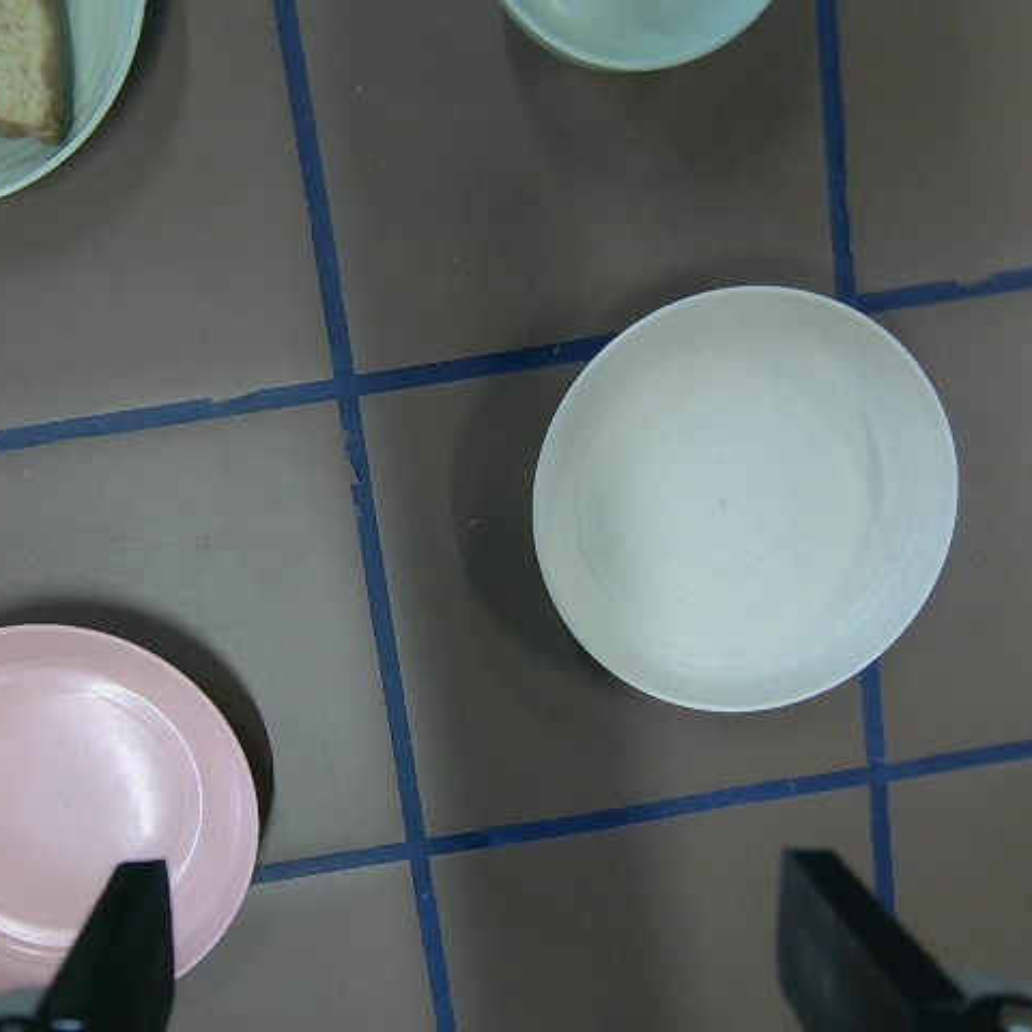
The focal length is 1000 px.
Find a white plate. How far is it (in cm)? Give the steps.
Position in the image: (744, 489)
Opposite edges: (534, 497), (955, 497)
Apparent span = 955 - 534 = 421 px
Real span: about 20.0 cm
Distance from the camera = focal length * real span / apparent span = 1000 * 20.0 / 421 = 47.5 cm
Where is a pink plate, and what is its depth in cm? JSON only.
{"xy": [33, 757], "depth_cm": 50.1}
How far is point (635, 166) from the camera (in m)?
0.47
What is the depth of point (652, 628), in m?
0.49
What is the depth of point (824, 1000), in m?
0.13
